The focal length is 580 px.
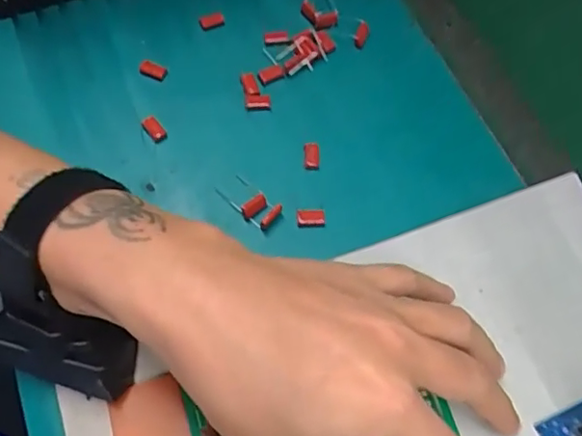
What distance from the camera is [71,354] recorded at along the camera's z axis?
0.833ft

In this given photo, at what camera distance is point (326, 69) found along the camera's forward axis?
0.38 meters

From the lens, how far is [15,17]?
383 mm

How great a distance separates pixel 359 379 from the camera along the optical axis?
0.21 m

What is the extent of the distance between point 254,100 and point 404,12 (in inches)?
5.27

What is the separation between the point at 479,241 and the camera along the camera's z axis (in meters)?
0.33

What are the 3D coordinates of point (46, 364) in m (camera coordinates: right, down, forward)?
(-0.111, 0.066, 0.261)

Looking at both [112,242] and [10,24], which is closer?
[112,242]

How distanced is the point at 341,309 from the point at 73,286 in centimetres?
10.4

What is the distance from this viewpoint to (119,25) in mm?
380

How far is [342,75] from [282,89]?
41 millimetres

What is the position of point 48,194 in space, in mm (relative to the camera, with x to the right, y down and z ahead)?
(-102, -10, 241)

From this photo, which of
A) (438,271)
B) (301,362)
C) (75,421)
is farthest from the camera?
(438,271)

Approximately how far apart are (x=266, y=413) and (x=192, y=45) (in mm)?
261

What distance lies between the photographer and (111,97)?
344 mm

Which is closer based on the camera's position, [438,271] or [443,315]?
[443,315]

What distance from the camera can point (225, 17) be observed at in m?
0.39

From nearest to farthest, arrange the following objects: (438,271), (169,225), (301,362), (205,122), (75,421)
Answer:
(301,362) < (169,225) < (75,421) < (438,271) < (205,122)

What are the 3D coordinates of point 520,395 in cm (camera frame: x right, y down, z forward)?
(11.7, 9.0, 29.3)

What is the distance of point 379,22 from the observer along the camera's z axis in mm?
397

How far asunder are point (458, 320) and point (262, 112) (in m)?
0.18

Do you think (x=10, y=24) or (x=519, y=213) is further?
(x=10, y=24)

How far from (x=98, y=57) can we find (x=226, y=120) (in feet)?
0.30
